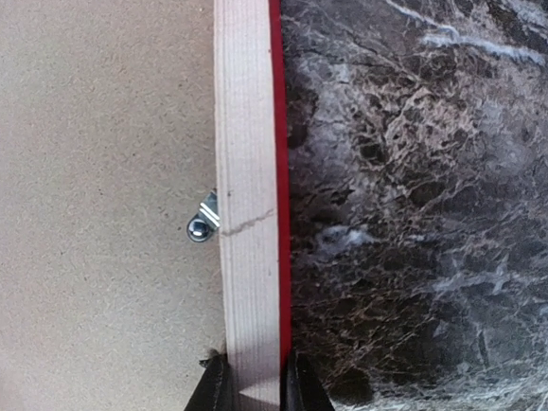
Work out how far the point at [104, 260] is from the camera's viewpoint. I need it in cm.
Around 10.9 cm.
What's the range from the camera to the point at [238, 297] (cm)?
That's 8.4 cm.
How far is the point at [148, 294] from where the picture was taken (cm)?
Estimated at 10.7 cm.
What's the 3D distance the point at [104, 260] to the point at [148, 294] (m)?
I'd say 0.022 m.
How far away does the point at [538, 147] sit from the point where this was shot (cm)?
It's about 8.2 cm away.
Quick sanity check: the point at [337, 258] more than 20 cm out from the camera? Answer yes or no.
No
